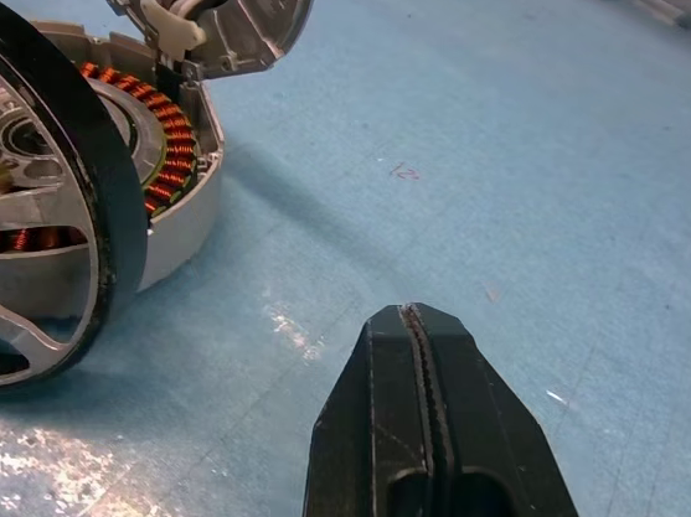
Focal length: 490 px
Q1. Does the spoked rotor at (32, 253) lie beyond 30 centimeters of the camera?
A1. no

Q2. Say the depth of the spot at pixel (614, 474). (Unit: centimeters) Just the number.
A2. 15.0

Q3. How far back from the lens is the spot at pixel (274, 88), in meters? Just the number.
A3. 0.223

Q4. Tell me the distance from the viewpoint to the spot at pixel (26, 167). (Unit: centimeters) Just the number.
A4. 12.7

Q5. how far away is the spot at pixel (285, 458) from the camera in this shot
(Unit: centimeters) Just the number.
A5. 12.7

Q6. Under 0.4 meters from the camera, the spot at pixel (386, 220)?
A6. yes

